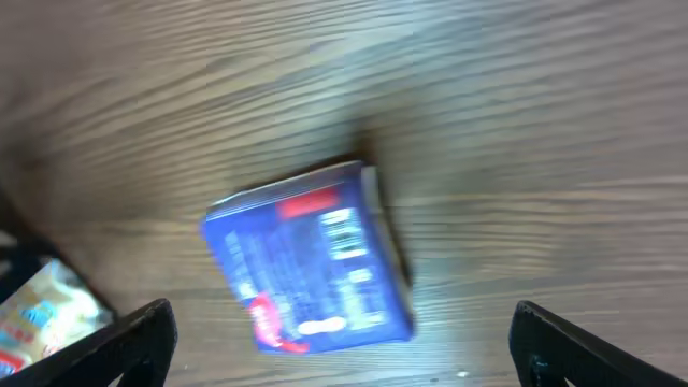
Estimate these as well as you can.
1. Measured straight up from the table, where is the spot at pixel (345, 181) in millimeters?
44 mm.
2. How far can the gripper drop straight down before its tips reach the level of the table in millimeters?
180 mm.
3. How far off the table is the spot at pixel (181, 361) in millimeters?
0 mm.
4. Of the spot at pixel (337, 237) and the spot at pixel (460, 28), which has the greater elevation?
The spot at pixel (337, 237).
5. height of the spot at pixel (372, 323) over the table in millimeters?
47 mm.
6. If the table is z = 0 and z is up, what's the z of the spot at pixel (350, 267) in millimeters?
50 mm.
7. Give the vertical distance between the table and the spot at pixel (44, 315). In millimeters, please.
35 mm.
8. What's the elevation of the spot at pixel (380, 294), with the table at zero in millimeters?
48 mm.
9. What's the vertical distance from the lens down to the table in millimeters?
260 mm.
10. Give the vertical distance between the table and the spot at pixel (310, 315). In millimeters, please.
50 mm.
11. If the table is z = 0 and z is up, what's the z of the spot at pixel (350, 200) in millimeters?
49 mm.
